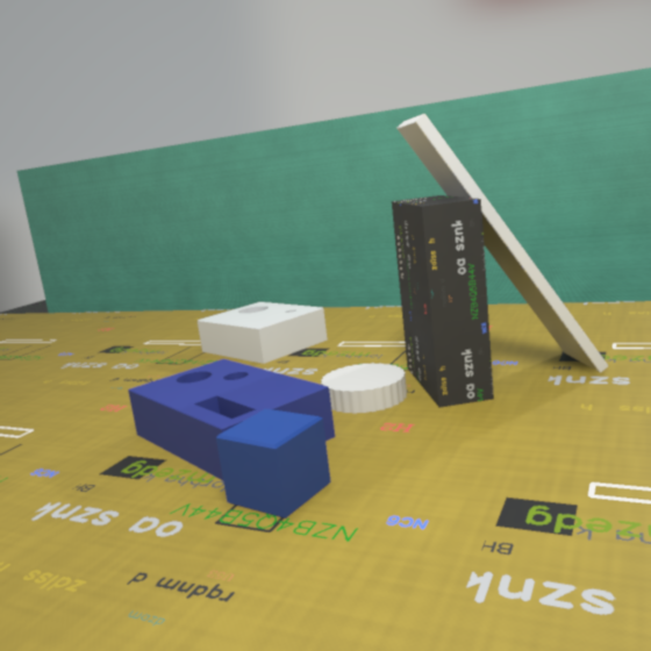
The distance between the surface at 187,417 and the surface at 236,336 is 0.21m.
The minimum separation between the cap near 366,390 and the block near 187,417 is 0.03m.
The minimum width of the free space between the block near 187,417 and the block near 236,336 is 0.09m.
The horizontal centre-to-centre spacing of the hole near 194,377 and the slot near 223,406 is 0.07m.
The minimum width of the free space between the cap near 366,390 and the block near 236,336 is 0.11m.
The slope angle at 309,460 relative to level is 90 degrees.
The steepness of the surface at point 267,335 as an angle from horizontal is 90 degrees.
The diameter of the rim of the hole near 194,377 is 0.02m.
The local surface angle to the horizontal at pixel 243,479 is 90 degrees.
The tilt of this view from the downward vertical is 77 degrees.
